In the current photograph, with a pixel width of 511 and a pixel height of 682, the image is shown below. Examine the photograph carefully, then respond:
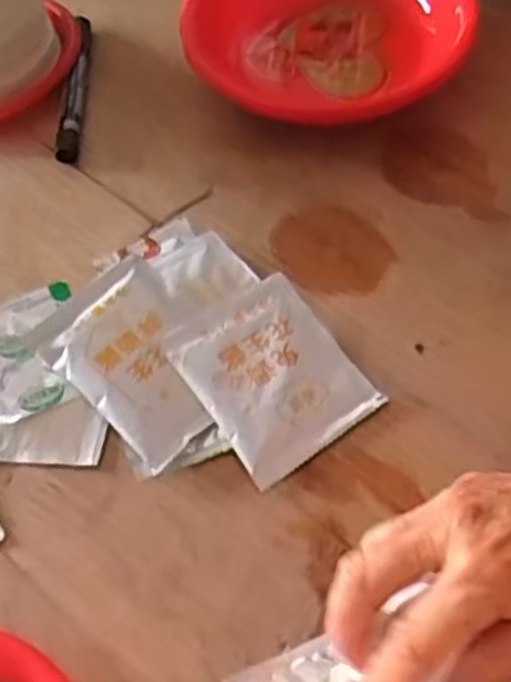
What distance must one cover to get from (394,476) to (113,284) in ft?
0.60

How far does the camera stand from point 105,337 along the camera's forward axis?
439mm

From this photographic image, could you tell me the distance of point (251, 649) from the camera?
0.38 m

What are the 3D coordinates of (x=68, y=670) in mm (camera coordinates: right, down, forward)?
(-80, 142, 383)

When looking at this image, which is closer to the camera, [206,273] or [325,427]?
[325,427]

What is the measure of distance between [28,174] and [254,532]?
0.28m

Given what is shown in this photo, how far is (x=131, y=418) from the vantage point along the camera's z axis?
1.392 ft

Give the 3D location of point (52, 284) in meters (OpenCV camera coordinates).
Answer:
(-0.116, -0.033, 0.487)

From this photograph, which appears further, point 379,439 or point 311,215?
point 311,215

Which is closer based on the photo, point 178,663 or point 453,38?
point 178,663

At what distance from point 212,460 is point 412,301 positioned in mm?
143

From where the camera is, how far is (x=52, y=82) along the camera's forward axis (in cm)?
58.0

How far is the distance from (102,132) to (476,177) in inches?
9.78

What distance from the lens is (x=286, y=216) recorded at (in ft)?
1.63

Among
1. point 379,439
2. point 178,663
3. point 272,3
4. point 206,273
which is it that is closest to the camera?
point 178,663

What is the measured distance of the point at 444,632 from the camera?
0.30 metres

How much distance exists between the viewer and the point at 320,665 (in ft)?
1.20

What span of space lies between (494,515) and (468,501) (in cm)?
1.3

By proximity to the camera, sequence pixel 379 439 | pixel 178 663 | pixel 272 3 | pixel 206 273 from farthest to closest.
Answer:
pixel 272 3 > pixel 206 273 > pixel 379 439 > pixel 178 663

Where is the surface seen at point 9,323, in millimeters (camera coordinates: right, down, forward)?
(-136, -10, 475)

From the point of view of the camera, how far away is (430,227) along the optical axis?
0.49 metres

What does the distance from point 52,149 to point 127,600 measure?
0.962ft

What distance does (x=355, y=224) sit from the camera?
19.38 inches
